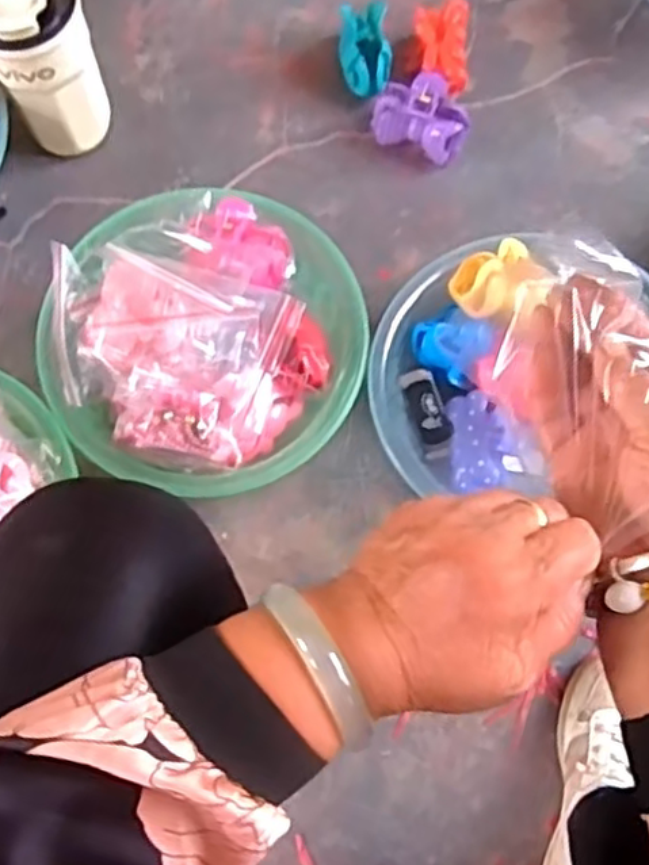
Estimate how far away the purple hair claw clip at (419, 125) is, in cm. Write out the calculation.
Edges: (370, 120), (469, 120)
True span ≈ 8.4 cm
Span in pixels = 469 − 370 = 99 px
Focal length ≈ 830 px
Depth = focal length × true span ÷ span in pixels = 830 × 8.4 ÷ 99 = 70.4 cm
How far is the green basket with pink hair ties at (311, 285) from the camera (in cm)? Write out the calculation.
Edges: (34, 342), (370, 342)
True span ≈ 25.2 cm
Span in pixels = 370 − 34 = 336 px
Depth = focal length × true span ÷ span in pixels = 830 × 25.2 ÷ 336 = 62.2 cm
